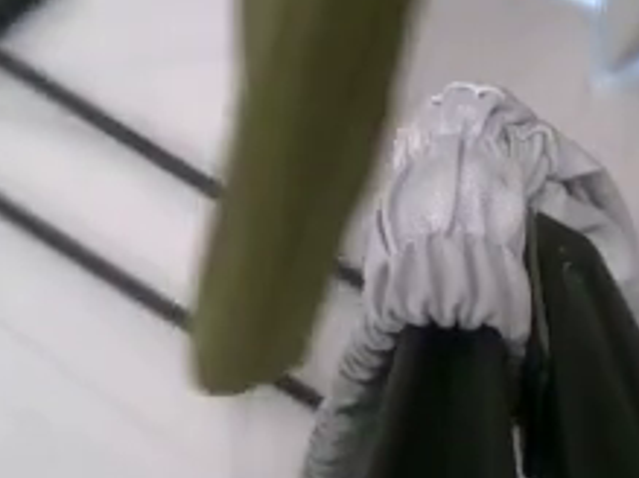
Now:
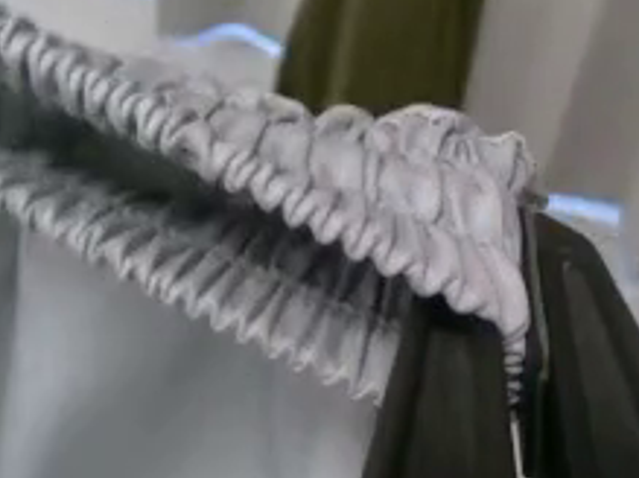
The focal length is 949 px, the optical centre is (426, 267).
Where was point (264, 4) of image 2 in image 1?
out of view
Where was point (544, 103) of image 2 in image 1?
out of view
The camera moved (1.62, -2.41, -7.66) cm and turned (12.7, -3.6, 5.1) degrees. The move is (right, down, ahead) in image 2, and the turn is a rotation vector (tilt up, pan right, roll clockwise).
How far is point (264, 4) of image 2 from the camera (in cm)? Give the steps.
In image 1: out of view, so can't triangulate
Depth ~ 148.4 cm
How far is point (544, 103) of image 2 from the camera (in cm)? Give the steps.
In image 1: out of view, so can't triangulate
Depth ~ 132.7 cm
